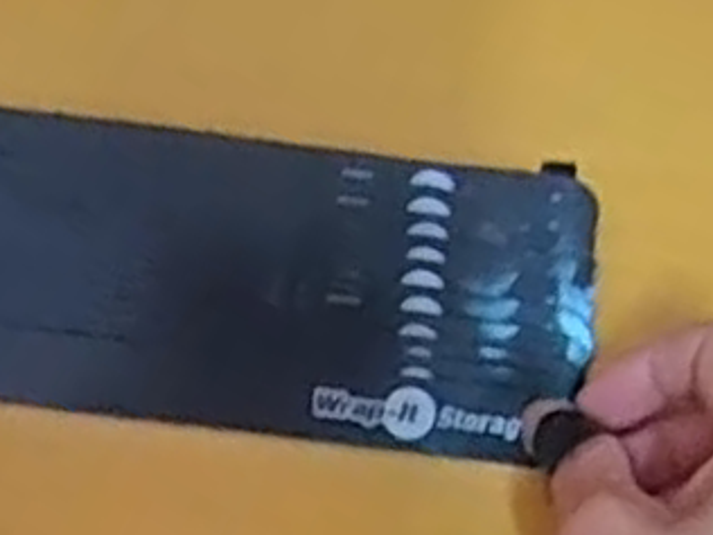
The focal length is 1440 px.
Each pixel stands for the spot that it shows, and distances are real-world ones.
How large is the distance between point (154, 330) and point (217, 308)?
0.057 feet

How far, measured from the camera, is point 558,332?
14.83 inches

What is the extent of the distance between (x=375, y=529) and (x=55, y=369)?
9.2cm

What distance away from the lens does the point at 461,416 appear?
370 mm

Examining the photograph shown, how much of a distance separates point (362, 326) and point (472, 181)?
0.05m

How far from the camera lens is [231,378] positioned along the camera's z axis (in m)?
0.37

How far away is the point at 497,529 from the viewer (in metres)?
0.37

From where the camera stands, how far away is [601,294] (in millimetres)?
382

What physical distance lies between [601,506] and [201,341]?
11.2cm

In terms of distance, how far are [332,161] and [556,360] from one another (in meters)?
0.08

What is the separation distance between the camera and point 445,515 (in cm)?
37.1

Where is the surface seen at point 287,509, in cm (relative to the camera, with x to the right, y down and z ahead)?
(-1.7, 6.2, 36.7)

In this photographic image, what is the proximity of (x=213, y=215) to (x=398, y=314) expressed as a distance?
0.06 metres

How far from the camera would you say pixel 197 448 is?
1.204 ft

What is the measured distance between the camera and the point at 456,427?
37.0cm

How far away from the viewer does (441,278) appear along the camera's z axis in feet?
1.24

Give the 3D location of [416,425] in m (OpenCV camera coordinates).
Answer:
(0.015, 0.040, 0.368)

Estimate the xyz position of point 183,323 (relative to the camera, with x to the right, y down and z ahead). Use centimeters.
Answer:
(-4.5, 1.5, 37.4)
